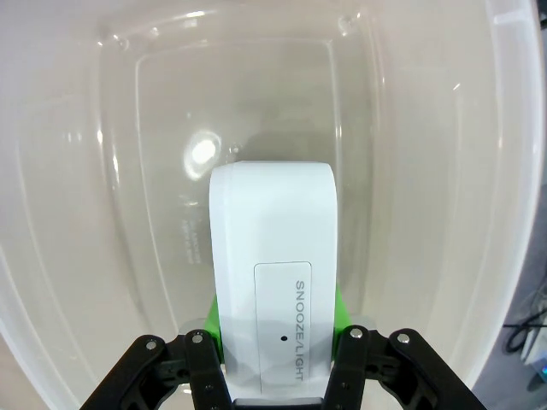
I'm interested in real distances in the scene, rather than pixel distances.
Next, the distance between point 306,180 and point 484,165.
About 150 millimeters.
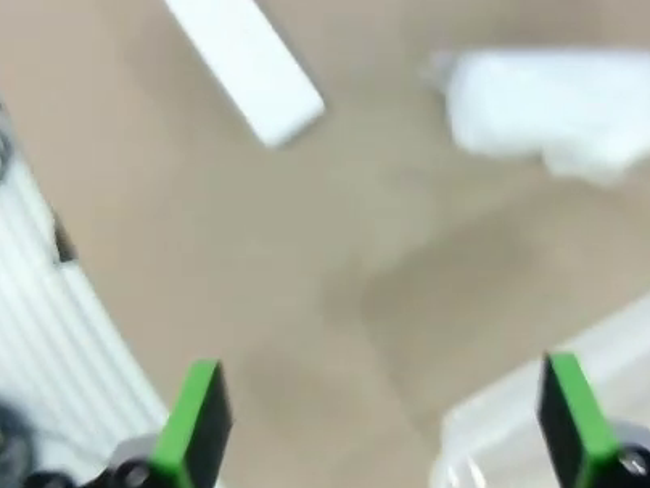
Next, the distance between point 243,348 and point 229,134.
About 170 millimeters.
